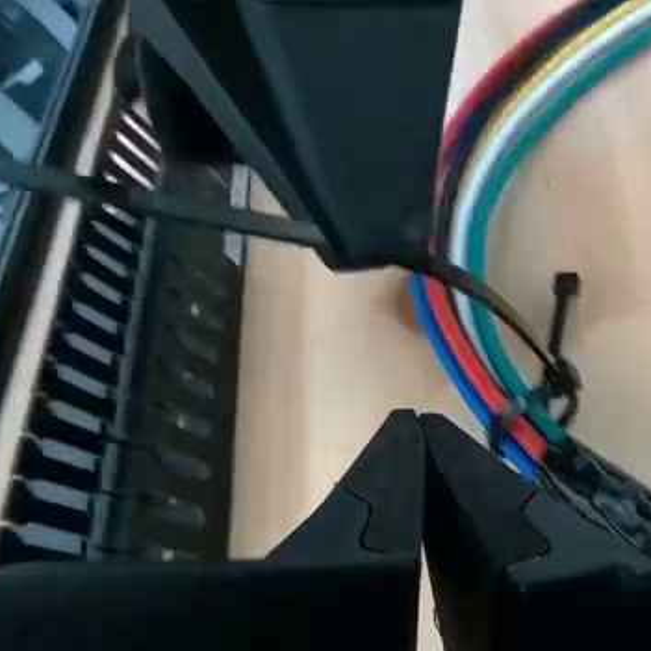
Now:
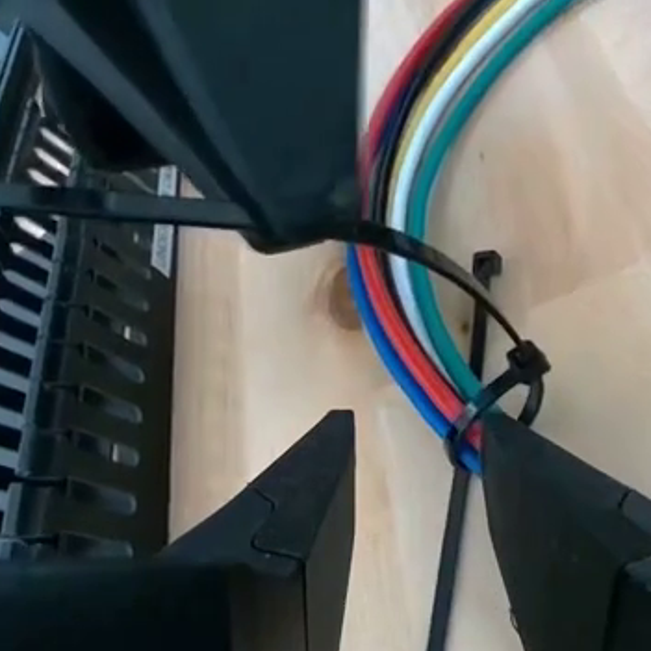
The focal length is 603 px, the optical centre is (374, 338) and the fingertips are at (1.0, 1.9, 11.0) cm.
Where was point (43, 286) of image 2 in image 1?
[119, 267]
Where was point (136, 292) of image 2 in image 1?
[209, 280]
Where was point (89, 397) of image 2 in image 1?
[164, 384]
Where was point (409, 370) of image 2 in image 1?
[473, 376]
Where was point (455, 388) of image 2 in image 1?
[507, 395]
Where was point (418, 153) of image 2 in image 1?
[486, 173]
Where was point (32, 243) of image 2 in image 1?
[113, 225]
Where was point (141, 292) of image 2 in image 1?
[214, 281]
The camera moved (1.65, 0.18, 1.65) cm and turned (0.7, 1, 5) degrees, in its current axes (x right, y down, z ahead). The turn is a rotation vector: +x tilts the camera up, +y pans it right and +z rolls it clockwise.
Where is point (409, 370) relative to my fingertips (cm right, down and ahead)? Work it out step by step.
Match in image 1: (473, 376)
Lens distortion: small
Without the rotation = (473, 376) rotated by (-0.7, -1, -5) degrees = (466, 375)
Disparity in x = 466 - 409 = 57 px
Pixels from centre = 466 - 374 = 92 px
Depth = (focal length * move right - pixels from centre * move ahead) / disparity = (603 * 1.65 - 92 * 1.65) / 57 = (994.95 - 151.8) / 57 = 843.15 / 57 = 14.8 cm
Right of the camera = (x - centre x) * depth / focal length = (409 - 374) * 14.8 / 603 = 0.9 cm
Down from the camera = (y - centre y) * depth / focal length = (370 - 338) * 14.8 / 603 = 0.8 cm
Offset = (right, down, depth) - fingertips = (0.9, 0.8, 14.8) - (1.0, 1.9, 11.0) = (-0.1, -1.1, 3.8) cm
Is that point where the fingertips would close? no
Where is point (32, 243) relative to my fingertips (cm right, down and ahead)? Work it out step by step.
Match in image 1: (113, 225)
Lens distortion: small
Without the rotation = (113, 225) rotated by (-0.7, -1, -5) degrees = (92, 255)
Disparity in x = 92 - 32 = 60 px
Pixels from centre = 92 - 374 = -282 px
Depth = (focal length * move right - pixels from centre * move ahead) / disparity = (603 * 1.65 - (-282) * 1.65) / 60 = (994.95 - (-465.3)) / 60 = 1460.25 / 60 = 24.3 cm
Right of the camera = (x - centre x) * depth / focal length = (32 - 374) * 24.3 / 603 = -13.8 cm
Down from the camera = (y - centre y) * depth / focal length = (243 - 338) * 24.3 / 603 = -3.8 cm
Offset = (right, down, depth) - fingertips = (-13.8, -3.8, 24.3) - (1.0, 1.9, 11.0) = (-14.8, -5.7, 13.3) cm
Is that point where the fingertips would close? no
